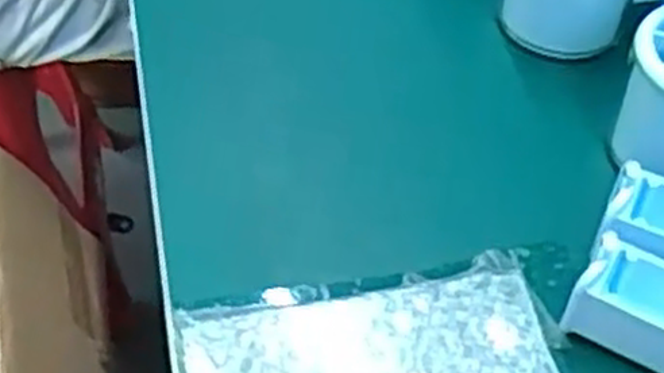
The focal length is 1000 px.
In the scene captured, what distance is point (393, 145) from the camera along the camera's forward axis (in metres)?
0.638

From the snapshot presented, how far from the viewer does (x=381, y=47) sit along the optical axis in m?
0.600

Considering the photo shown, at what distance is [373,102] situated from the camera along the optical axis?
635 millimetres

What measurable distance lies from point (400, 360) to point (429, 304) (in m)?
0.024

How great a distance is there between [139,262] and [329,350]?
95.3 centimetres

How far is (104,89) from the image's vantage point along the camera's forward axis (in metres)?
1.363

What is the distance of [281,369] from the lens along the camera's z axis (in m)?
0.341

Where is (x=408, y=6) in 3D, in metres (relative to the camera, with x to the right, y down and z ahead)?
(0.042, -0.100, 0.555)

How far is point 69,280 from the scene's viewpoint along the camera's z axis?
2.741 feet

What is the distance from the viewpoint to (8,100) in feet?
2.948

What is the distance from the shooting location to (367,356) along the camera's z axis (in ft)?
1.136

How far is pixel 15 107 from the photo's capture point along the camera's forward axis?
35.82 inches

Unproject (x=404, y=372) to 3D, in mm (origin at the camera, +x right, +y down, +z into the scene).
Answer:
(24, 62, 341)

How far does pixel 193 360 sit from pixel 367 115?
0.325m

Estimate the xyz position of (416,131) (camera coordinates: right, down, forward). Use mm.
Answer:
(52, -34, 620)
